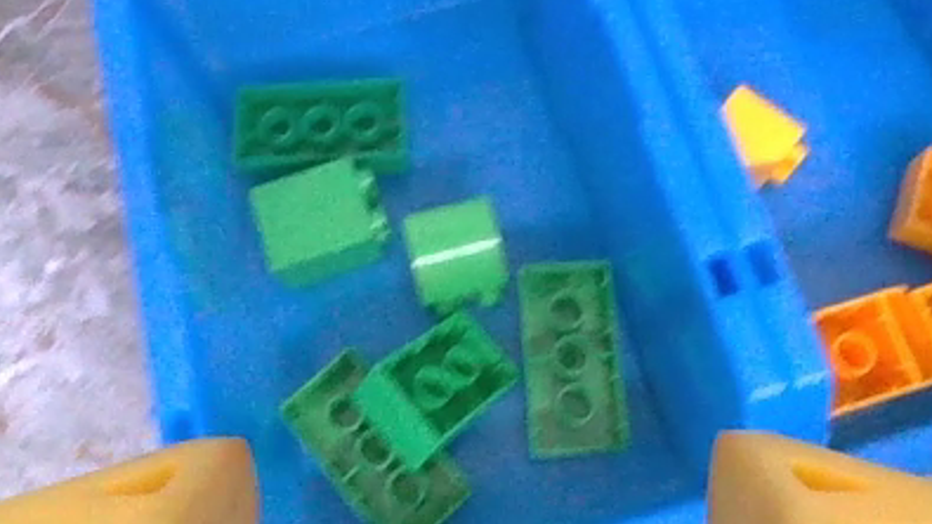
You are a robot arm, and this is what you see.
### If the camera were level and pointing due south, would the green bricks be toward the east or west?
east

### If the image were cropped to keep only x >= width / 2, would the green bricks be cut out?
yes

